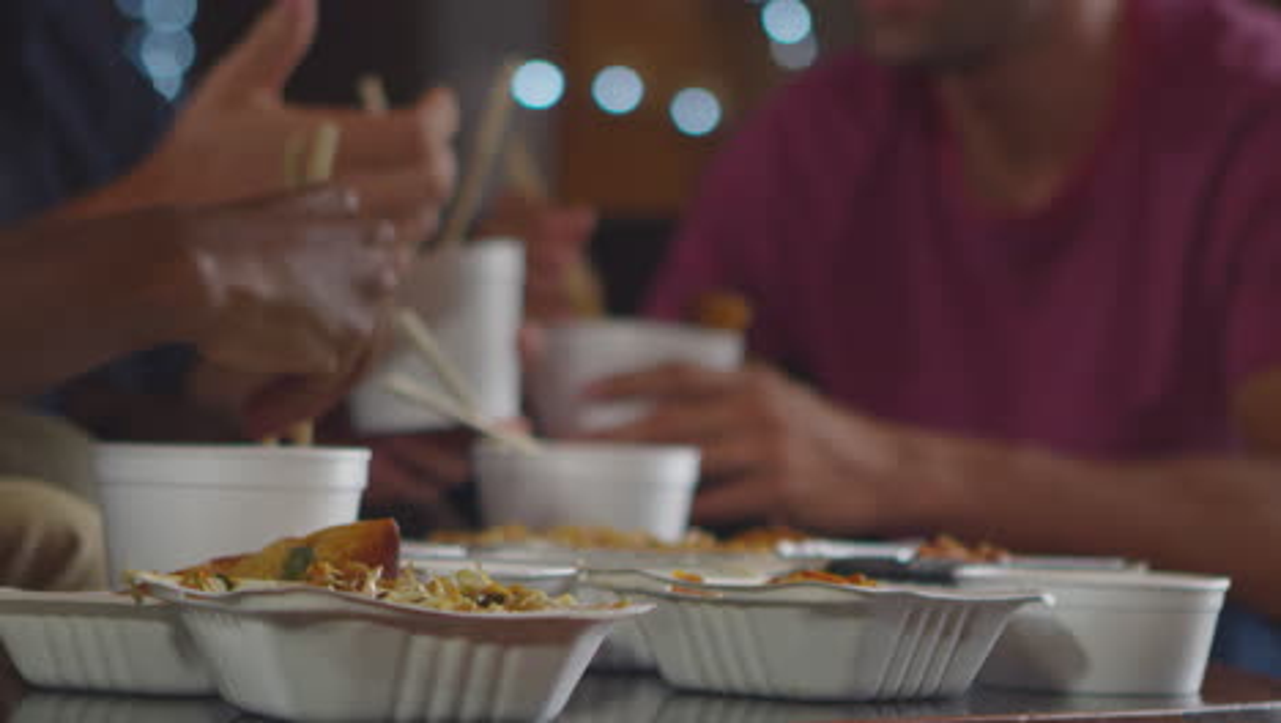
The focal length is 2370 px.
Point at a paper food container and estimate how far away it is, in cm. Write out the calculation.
Pixel: (817, 639)
Endpoints: (587, 579), (992, 644)
Apparent size = √((992 − 587)² + (644 − 579)²) = 410 px
Physical size ≈ 15.5 cm
Distance = focal length × physical size ÷ apparent size = 2370 × 15.5 ÷ 410 = 89.6 cm
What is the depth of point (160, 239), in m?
1.077
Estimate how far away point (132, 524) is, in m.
0.953
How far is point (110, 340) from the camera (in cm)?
111.1
